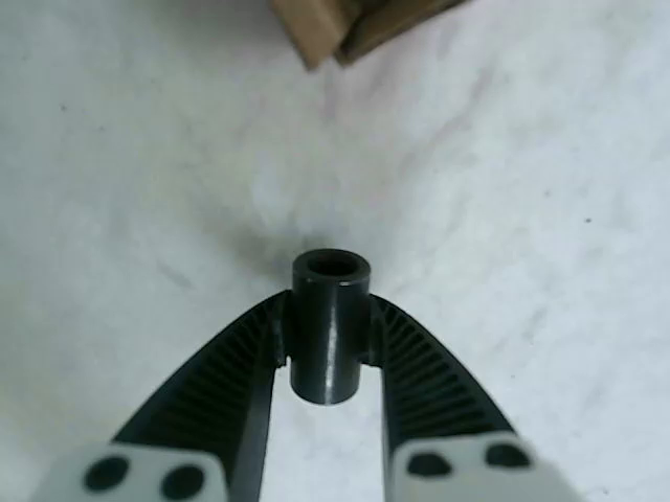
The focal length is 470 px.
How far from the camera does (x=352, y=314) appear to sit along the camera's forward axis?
117 mm

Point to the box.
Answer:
(345, 21)

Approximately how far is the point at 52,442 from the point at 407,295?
135 millimetres

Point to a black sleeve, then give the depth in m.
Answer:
(332, 325), 0.117 m

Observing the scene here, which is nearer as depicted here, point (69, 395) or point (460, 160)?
point (460, 160)

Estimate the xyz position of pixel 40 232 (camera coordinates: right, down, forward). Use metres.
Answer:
(-0.084, -0.005, 0.131)

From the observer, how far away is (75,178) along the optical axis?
0.124 metres

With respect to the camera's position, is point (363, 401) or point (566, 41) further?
point (363, 401)

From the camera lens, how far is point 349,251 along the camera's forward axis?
127 millimetres

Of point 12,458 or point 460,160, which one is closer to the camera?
point 460,160

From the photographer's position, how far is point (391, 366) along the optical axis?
0.330 ft

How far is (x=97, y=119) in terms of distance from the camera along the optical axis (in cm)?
11.8

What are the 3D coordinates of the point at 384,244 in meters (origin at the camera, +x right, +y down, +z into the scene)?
(0.011, -0.002, 0.129)

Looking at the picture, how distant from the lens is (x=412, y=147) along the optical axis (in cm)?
11.8

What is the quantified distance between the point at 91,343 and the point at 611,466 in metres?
0.178

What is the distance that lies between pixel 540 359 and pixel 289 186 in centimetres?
9.2

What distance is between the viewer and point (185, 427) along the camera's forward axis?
86mm

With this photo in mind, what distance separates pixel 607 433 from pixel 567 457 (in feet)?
0.052

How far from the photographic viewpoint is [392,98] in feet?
0.373
